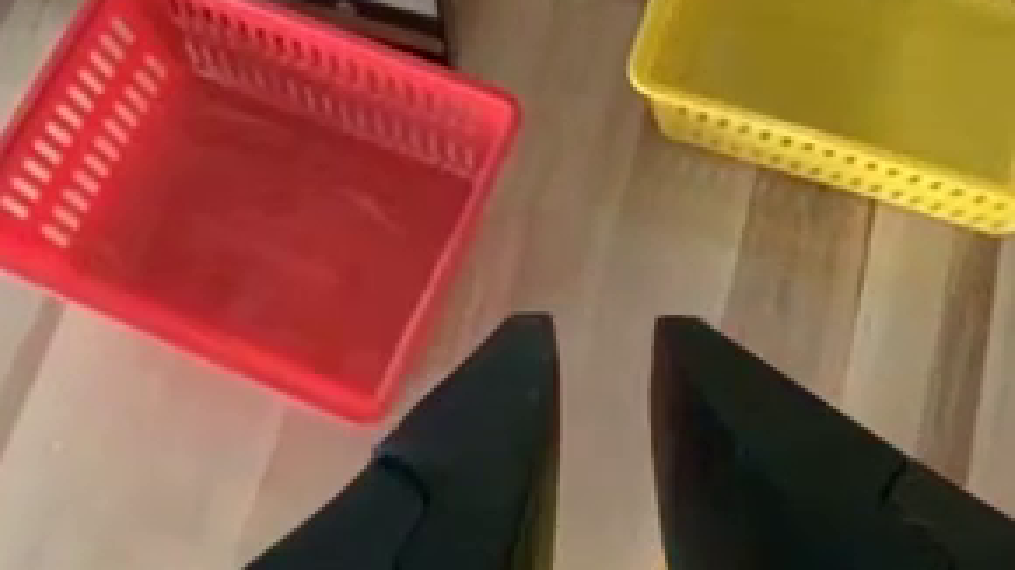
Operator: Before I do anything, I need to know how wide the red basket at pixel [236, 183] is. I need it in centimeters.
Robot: 15 cm
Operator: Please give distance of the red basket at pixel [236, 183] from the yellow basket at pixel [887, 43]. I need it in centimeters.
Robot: 25 cm
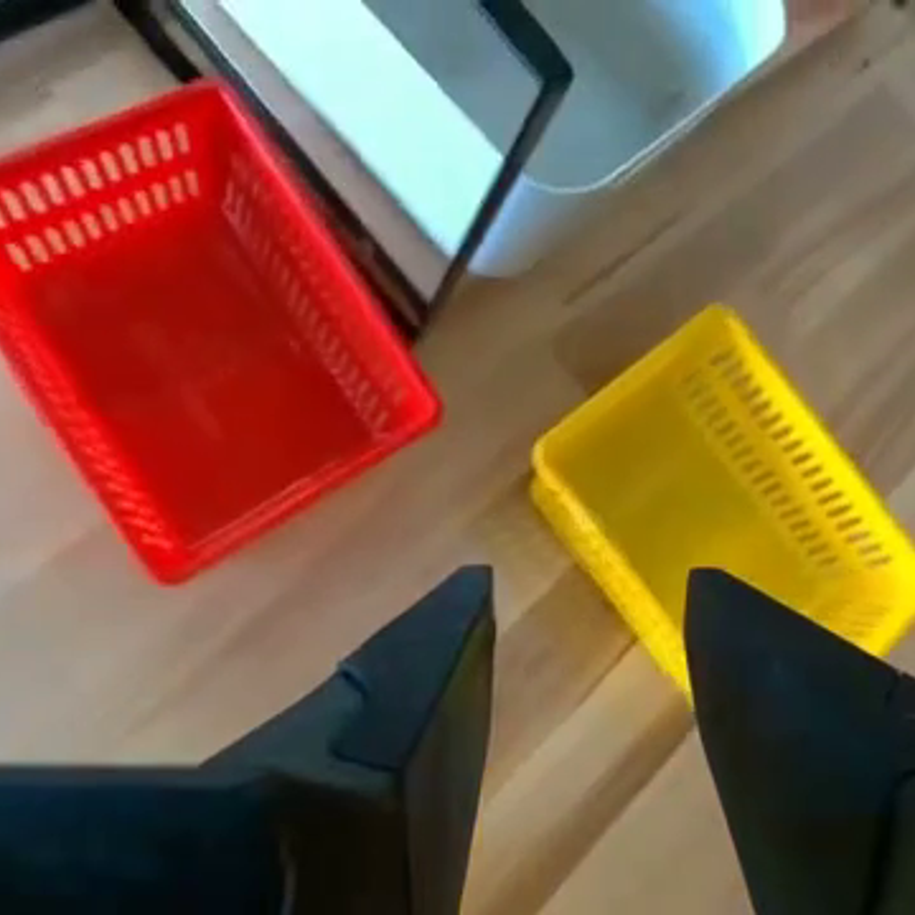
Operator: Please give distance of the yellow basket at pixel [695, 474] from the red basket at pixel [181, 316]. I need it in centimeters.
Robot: 23 cm
